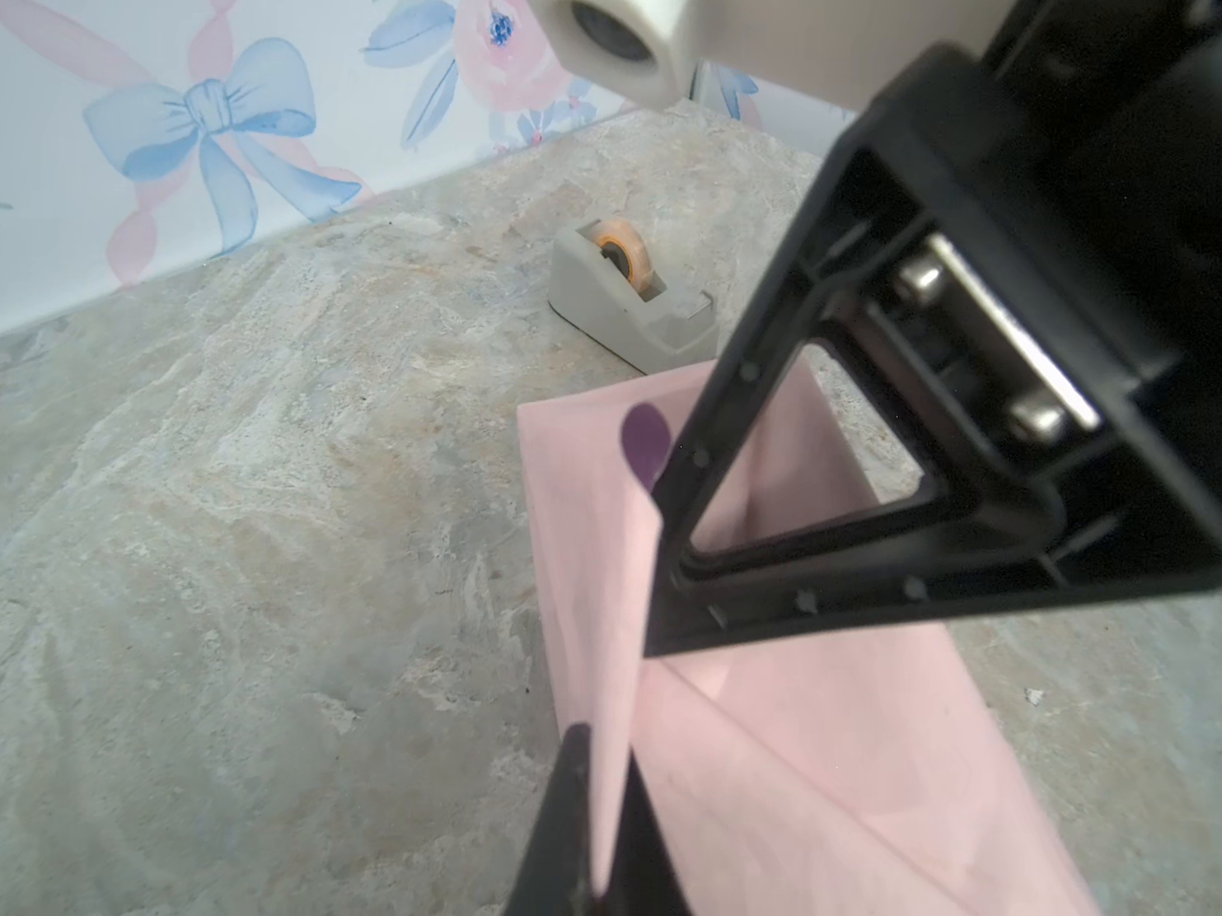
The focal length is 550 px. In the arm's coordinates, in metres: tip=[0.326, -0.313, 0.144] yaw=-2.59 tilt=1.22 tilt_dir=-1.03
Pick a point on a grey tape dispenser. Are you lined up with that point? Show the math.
Grey tape dispenser: pixel (629, 285)
Going straight down, the gripper lands at: (587, 863)
Error right in the picture ≈ 0.019 m
Error up in the picture ≈ 0.266 m
Picture right, in the arm's axes = (cos(yaw), sin(yaw)) = (cos(-2.59), sin(-2.59)) = (-0.852, -0.524)
Picture up, in the arm's axes = (-sin(yaw), cos(yaw)) = (0.524, -0.852)
Move = error right · picture right + error up · picture up = 0.019 · (-0.852, -0.524) + 0.266 · (0.524, -0.852) = (0.123, -0.237) m
Goal = tip + move = (0.326, -0.313) + (0.123, -0.237) = (0.449, -0.550) m
Length of the move = √(0.123² + (-0.237)²) = 0.267 m
Lined up (within 0.02 m)? 0.267 ≥ 0.02, so no
